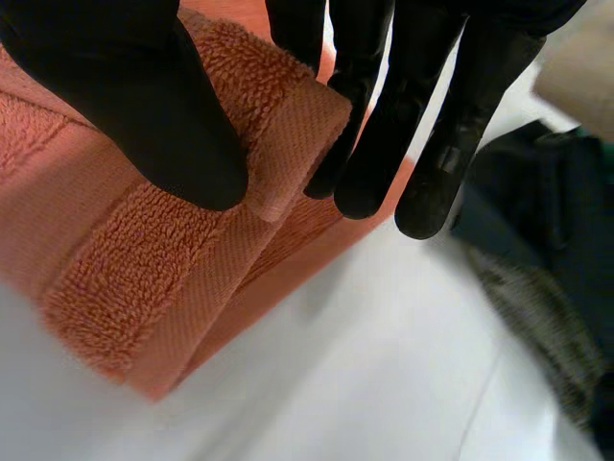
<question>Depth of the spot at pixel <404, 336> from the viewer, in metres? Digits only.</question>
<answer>0.212</answer>
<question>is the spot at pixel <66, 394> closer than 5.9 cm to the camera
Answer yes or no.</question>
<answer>No</answer>
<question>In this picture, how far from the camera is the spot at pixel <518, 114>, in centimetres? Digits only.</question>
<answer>44.1</answer>
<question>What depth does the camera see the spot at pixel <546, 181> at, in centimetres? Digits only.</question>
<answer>20.5</answer>
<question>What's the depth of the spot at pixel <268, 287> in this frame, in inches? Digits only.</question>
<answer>7.0</answer>
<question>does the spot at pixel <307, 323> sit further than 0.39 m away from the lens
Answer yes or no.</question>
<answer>No</answer>
